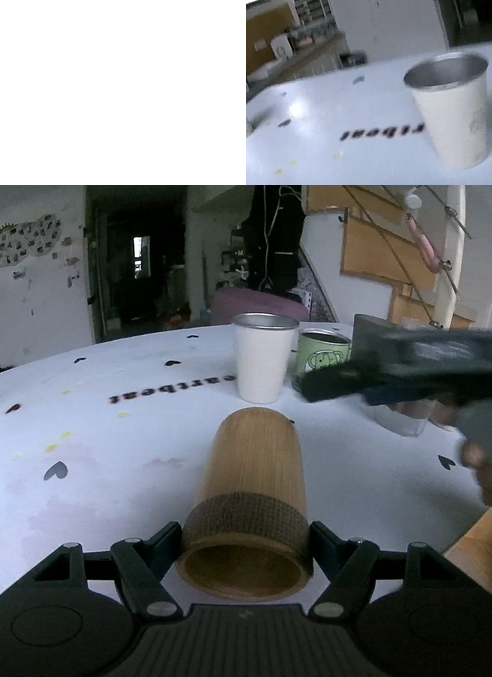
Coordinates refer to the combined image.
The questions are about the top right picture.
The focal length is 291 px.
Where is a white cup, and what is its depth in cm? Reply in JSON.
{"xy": [451, 114], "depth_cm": 25.0}
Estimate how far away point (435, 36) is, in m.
2.737
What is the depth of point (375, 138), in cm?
40.1
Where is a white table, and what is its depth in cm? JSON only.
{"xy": [344, 176], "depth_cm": 34.5}
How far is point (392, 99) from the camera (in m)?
0.491
